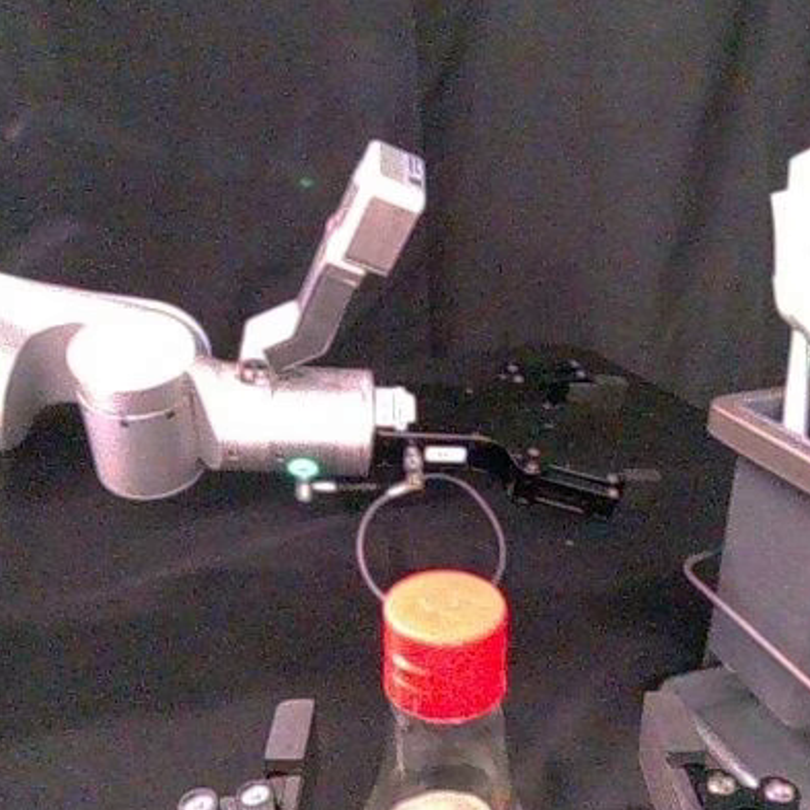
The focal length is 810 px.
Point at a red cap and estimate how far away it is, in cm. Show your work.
Pixel: (447, 617)
Endpoints: (445, 570), (445, 720)
Size in pixels = 720 - 570 = 150 px
True size ≈ 3.5 cm
Distance from the camera = focal length × true size / size in pixels = 810 × 3.5 / 150 = 18.9 cm
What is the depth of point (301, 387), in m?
0.41
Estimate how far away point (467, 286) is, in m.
0.87
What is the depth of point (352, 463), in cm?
42.5
